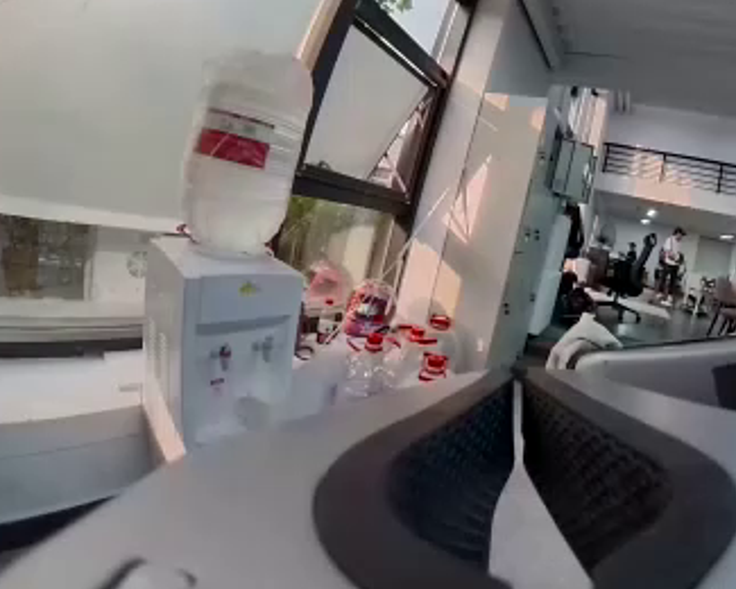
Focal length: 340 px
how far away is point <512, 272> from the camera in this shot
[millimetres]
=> roughly 1755 mm
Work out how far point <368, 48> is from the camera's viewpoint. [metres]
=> roughly 1.460 m
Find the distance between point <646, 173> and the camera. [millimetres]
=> roughly 3488 mm
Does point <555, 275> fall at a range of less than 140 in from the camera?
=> yep
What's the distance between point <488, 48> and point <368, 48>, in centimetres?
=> roughly 79.4 cm
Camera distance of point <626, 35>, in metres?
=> roughly 1.613 m
